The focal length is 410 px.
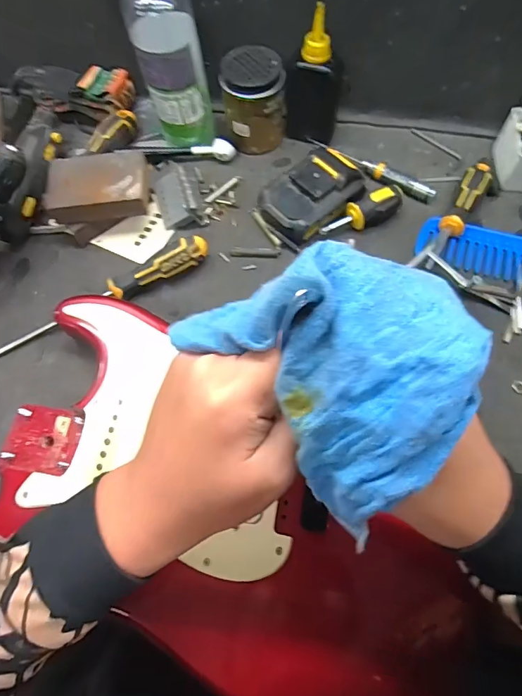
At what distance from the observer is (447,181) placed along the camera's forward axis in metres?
0.48

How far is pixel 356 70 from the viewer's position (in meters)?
0.48

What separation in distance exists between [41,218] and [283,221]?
0.28m

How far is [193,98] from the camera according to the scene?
44.9 cm

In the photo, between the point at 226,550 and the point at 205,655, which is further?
the point at 205,655

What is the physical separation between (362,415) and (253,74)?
0.43 metres

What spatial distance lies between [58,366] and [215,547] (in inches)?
9.57

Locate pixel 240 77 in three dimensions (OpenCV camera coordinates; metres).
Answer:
(-0.022, -0.292, 0.440)

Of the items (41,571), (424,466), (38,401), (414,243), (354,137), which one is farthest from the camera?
(354,137)

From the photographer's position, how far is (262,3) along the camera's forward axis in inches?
16.97

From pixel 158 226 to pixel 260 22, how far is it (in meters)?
0.25

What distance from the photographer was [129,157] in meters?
0.45

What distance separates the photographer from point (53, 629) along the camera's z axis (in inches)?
8.68

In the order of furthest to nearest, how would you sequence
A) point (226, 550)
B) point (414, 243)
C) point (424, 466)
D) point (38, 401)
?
1. point (414, 243)
2. point (38, 401)
3. point (226, 550)
4. point (424, 466)

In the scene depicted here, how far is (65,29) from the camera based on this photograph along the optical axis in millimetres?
488

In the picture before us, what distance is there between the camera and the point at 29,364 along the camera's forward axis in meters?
0.41

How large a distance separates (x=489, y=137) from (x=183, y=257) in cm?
40.3

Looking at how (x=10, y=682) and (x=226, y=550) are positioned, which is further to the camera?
(x=226, y=550)

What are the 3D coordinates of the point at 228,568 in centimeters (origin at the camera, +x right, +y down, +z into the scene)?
(-2.4, 16.1, 30.0)

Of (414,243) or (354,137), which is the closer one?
(414,243)

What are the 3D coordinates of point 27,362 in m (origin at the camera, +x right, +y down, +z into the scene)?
(-0.234, 0.015, 0.416)

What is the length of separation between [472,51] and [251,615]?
72.4 cm

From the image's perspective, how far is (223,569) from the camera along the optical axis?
30.0 cm
